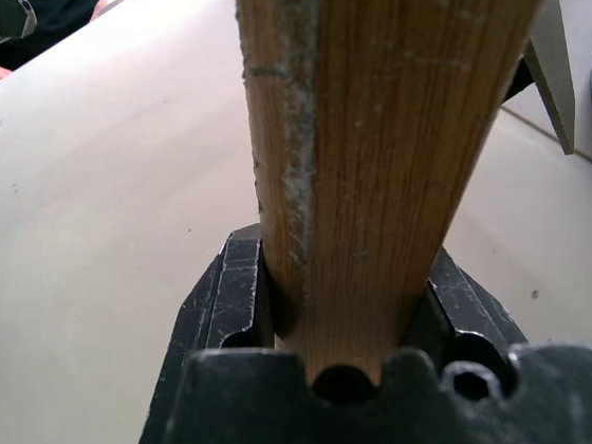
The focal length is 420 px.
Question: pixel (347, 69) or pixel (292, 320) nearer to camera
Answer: pixel (347, 69)

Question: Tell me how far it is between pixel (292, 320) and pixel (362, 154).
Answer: 1.3 inches

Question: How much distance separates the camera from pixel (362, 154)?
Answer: 2.4 inches

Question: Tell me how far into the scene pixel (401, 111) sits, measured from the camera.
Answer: 2.3 inches

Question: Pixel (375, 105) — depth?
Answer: 2.3 inches

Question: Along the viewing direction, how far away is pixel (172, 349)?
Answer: 2.4 inches

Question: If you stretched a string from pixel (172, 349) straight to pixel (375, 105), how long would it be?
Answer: 1.8 inches

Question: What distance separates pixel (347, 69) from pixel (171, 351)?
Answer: 1.9 inches

